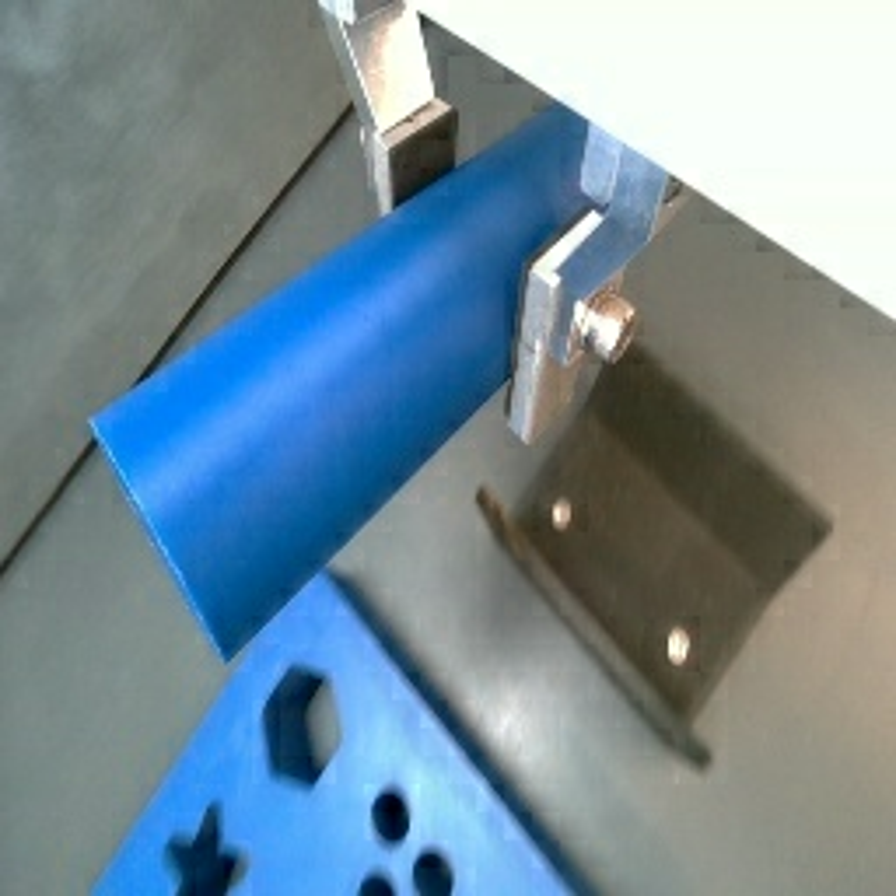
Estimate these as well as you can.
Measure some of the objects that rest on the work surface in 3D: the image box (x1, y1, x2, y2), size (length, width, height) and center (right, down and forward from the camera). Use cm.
1. metal bracket: [476, 346, 830, 766], [11.9, 10.7, 6.5], [9.7, 3.0, 26.8] cm

